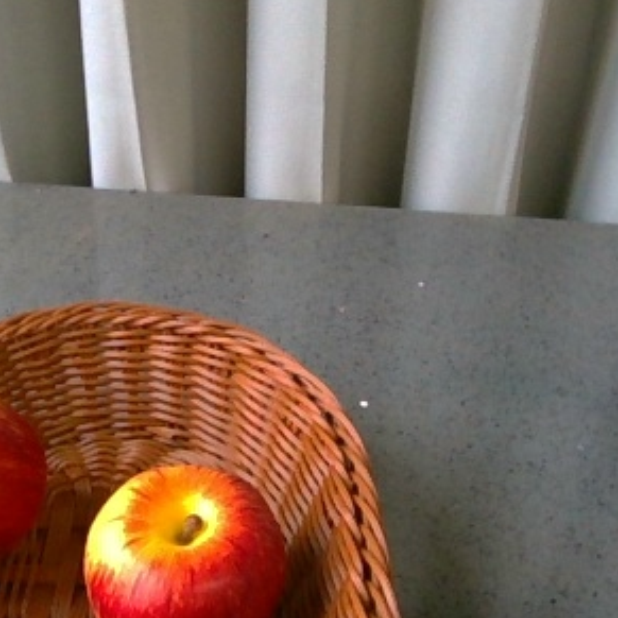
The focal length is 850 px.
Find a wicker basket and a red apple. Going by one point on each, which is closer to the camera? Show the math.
Wicker basket: pixel (128, 385), depth ≈ 43.4 cm
Red apple: pixel (185, 553), depth ≈ 28.8 cm
Comparison: 28.8 < 43.4
Closer: red apple
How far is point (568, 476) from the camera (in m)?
0.43
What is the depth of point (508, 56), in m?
0.60
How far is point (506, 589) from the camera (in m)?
0.37
